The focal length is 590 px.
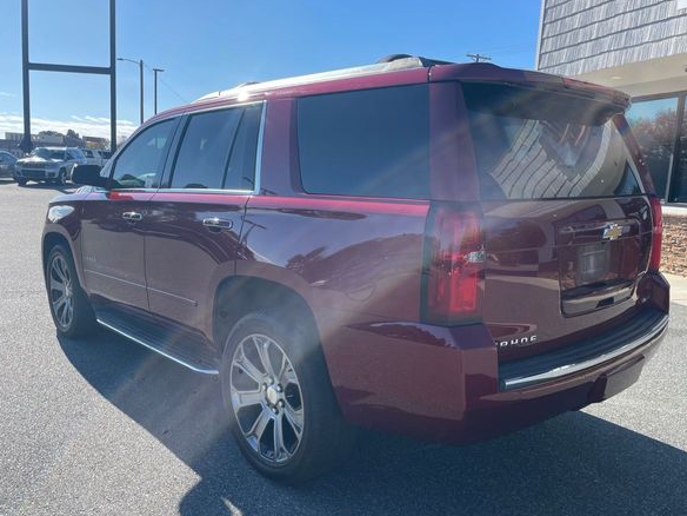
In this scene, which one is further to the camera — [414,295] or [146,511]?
[146,511]

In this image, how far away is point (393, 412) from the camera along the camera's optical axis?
8.00 ft

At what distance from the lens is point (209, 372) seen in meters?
3.31

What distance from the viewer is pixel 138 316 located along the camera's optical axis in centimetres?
422

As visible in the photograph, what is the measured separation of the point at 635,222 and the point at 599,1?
8240 mm

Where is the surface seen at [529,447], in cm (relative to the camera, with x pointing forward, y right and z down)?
(335, 106, 108)

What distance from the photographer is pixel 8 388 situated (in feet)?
13.2

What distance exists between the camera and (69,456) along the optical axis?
3.15 metres

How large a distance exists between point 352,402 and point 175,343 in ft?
5.32

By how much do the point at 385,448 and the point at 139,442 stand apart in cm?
139

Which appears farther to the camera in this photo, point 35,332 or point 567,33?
point 567,33

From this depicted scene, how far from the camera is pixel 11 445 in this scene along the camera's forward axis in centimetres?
325

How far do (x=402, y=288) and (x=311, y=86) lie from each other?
49.7 inches

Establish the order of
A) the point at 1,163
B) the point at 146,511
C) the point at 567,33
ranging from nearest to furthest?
1. the point at 146,511
2. the point at 567,33
3. the point at 1,163

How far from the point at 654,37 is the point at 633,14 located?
67 cm

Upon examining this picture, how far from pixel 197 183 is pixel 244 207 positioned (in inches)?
27.5

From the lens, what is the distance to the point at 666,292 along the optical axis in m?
3.28

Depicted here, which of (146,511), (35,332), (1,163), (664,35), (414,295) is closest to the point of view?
(414,295)

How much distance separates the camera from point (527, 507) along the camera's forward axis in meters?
2.76

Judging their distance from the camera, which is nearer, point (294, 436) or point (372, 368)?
point (372, 368)

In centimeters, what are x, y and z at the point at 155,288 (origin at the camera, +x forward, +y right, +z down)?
(388, -123, 20)

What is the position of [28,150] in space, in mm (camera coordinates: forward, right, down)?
(28989, -15316, -5239)

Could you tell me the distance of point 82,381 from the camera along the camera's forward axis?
4.21m
